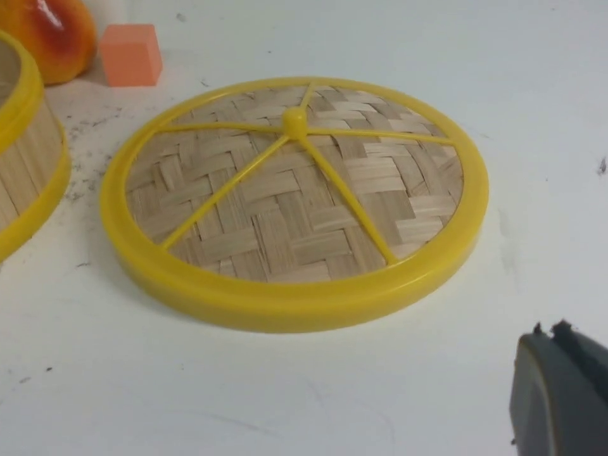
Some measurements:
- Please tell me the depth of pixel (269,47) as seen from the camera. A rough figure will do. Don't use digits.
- Fifty centimetres.
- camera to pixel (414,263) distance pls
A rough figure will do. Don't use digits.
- Twenty-eight centimetres.
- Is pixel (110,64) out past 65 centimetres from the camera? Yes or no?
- No.
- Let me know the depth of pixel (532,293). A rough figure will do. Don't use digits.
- Twenty-eight centimetres.
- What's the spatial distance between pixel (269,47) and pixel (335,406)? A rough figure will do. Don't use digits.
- Thirty-five centimetres.
